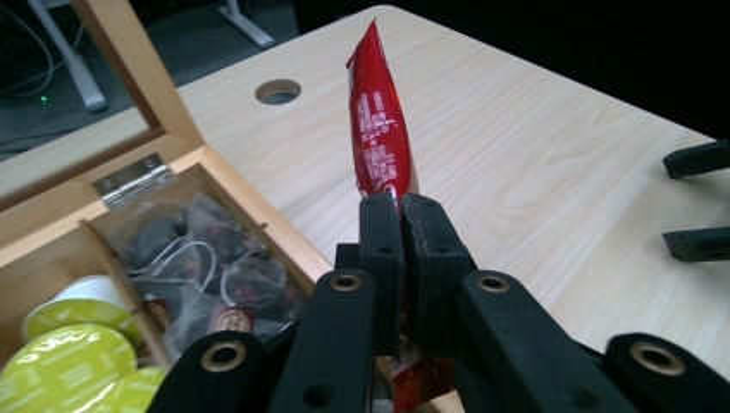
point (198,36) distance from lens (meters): 1.869
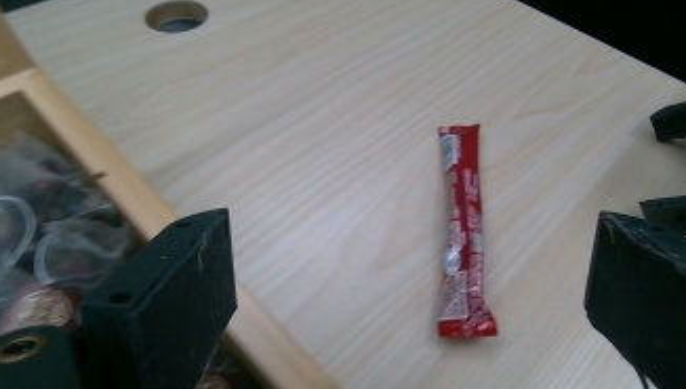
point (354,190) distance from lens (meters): 0.274
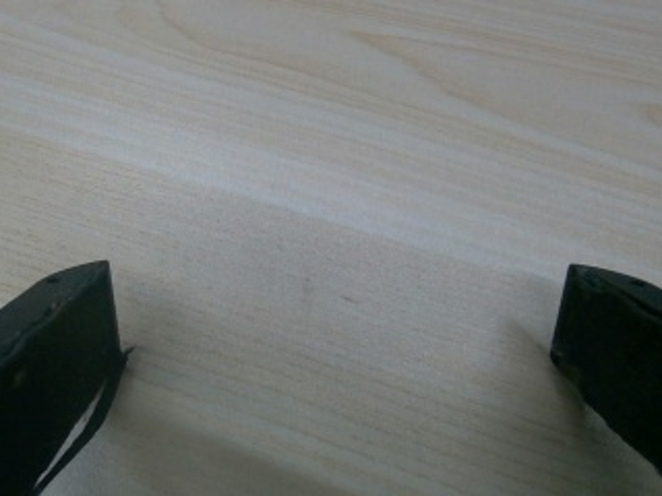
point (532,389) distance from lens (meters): 0.099
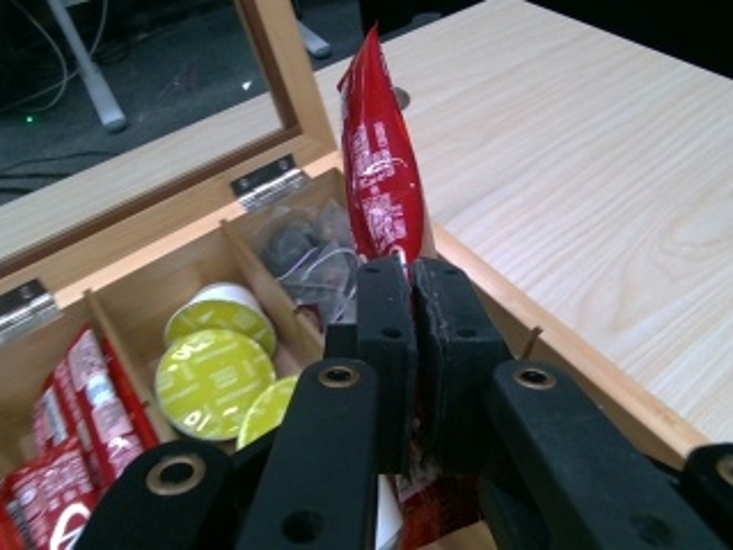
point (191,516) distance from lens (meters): 0.052
